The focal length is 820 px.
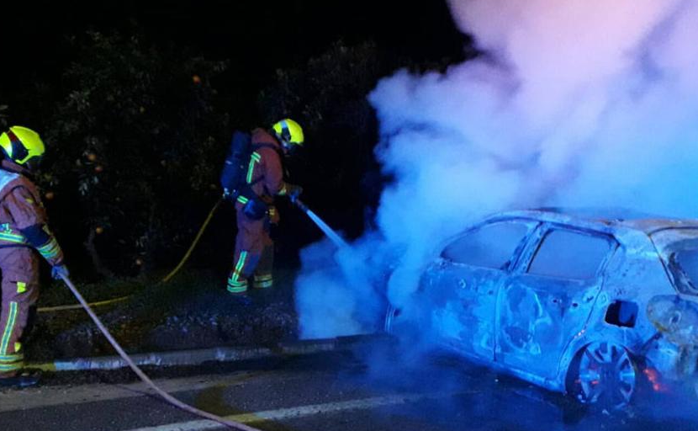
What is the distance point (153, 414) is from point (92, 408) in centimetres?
48

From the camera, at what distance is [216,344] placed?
7966 millimetres

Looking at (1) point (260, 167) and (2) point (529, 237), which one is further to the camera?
(1) point (260, 167)

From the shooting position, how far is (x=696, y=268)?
207 inches

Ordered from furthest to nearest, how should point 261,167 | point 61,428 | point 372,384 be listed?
point 261,167 > point 372,384 > point 61,428

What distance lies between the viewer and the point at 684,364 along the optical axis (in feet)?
16.0

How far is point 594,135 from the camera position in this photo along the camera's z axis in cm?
789

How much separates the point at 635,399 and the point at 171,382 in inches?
139

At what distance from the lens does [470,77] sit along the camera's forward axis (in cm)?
840

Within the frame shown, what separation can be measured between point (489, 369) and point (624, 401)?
140cm

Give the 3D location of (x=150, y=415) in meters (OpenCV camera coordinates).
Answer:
(-1.34, 1.35, 5.54)

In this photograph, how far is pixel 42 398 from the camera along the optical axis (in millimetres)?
6012

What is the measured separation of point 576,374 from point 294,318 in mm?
3677

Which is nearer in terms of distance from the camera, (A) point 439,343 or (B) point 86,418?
(B) point 86,418

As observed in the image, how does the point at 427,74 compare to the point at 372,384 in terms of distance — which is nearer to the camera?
the point at 372,384

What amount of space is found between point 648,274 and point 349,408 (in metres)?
2.24

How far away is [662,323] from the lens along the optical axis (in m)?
5.01

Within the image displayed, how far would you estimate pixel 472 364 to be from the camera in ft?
21.7

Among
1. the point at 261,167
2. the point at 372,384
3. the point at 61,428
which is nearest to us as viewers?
the point at 61,428

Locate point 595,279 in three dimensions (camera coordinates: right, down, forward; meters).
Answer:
(1.66, 0.43, 5.46)

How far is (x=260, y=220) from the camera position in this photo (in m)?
8.66

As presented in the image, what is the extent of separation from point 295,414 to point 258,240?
11.1 ft

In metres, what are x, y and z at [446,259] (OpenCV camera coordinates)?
(0.82, 0.37, 6.78)
